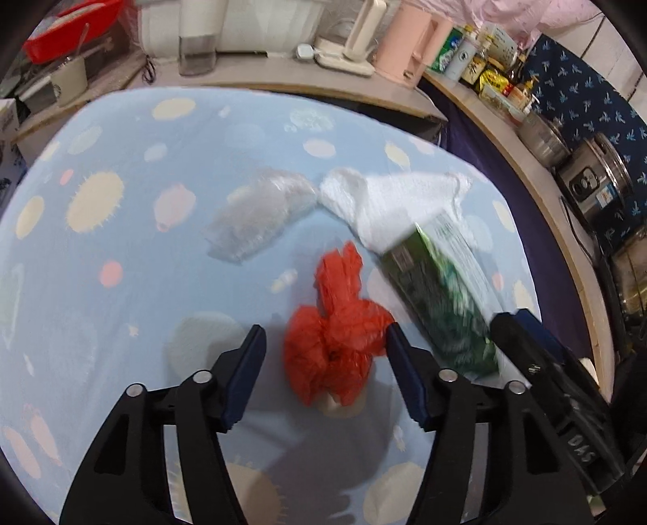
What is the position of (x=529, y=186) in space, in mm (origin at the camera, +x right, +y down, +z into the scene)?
(400, -147, 346)

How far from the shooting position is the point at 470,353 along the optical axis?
13.3cm

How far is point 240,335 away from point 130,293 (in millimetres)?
76

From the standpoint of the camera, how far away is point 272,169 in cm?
19.1

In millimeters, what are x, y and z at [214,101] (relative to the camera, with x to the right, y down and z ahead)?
(-123, -180, 217)

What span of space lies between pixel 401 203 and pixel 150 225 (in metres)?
0.20

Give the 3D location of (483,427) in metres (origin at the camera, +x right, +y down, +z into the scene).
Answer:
(0.134, 0.140, 0.142)

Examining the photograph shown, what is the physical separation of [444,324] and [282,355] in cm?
10.4

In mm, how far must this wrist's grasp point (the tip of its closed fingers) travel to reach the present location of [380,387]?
57

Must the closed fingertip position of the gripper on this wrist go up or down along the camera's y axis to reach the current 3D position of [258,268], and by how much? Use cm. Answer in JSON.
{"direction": "up", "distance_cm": 3.1}

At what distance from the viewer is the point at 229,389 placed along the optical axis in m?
0.07

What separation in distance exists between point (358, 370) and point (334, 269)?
0.06m

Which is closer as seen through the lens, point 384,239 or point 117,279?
point 117,279

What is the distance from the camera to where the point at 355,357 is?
11.3 centimetres

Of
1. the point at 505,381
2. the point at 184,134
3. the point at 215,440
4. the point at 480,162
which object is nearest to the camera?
the point at 215,440

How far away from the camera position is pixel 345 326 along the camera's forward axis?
0.376ft

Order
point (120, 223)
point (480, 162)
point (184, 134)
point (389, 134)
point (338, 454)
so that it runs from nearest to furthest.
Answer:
point (338, 454), point (120, 223), point (184, 134), point (389, 134), point (480, 162)

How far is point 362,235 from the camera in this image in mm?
181

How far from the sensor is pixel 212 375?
0.235 ft

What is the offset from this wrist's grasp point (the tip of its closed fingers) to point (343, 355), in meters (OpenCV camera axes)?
(0.009, 0.009, -0.018)

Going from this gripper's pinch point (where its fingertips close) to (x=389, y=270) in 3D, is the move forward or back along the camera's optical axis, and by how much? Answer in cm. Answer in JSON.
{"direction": "forward", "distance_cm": 4.1}

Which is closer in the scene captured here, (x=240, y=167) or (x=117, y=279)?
(x=117, y=279)

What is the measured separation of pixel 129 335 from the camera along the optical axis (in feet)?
0.35

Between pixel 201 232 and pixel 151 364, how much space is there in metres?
0.09

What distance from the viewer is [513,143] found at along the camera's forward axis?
0.44 meters

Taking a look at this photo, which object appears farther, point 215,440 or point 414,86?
point 414,86

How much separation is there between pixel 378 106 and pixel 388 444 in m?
0.54
